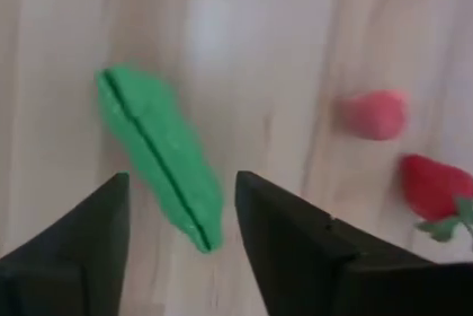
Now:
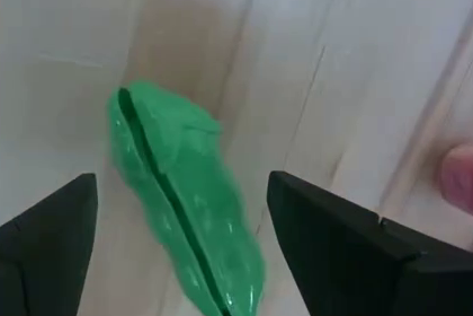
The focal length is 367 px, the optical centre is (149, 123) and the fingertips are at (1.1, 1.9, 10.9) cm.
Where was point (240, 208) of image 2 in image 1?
[200, 147]
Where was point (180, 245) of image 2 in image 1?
[163, 184]
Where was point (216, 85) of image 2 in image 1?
[171, 63]
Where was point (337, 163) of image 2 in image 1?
[269, 120]
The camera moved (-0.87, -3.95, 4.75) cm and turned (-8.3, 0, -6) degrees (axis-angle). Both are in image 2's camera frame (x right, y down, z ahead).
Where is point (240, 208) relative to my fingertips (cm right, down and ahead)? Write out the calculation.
Same point in image 1: (200, 147)
Lens distortion: small
With the camera's turn undone = (200, 147) rotated by (8.3, 0, 6) degrees = (200, 99)
Shift in y = 99 - 208 = -109 px
Pixels from centre = 99 - 123 = -24 px
Depth = (focal length × move down - pixels from centre × move ahead) / shift = (367 × (-3.95) - (-24) × 4.75) / (-109) = (-1449.65 - (-114)) / (-109) = -1335.65 / (-109) = 12.3 cm
Right of the camera = (x - centre x) × depth / focal length = (240 - 149) × 12.3 / 367 = 3.0 cm
Down from the camera = (y - centre y) × depth / focal length = (208 - 123) × 12.3 / 367 = 2.8 cm
From the fingertips = (right, down, depth) - fingertips = (3.0, 2.8, 12.3) - (1.1, 1.9, 10.9) = (1.9, 0.9, 1.4) cm
Between the fingers? maybe
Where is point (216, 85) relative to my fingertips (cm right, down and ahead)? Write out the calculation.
Same point in image 1: (171, 63)
Lens distortion: small
With the camera's turn undone = (171, 63) rotated by (8.3, 0, 6) degrees = (181, 10)
Shift in y = 10 - 85 = -75 px
Pixels from centre = 10 - 123 = -113 px
Depth = (focal length × move down - pixels from centre × move ahead) / shift = (367 × (-3.95) - (-113) × 4.75) / (-75) = (-1449.65 - (-536.75)) / (-75) = -912.9 / (-75) = 12.2 cm
Right of the camera = (x - centre x) × depth / focal length = (216 - 149) × 12.2 / 367 = 2.2 cm
Down from the camera = (y - centre y) × depth / focal length = (85 - 123) × 12.2 / 367 = -1.3 cm
From the fingertips = (right, down, depth) - fingertips = (2.2, -1.3, 12.2) - (1.1, 1.9, 10.9) = (1.1, -3.2, 1.3) cm
Between the fingers? no
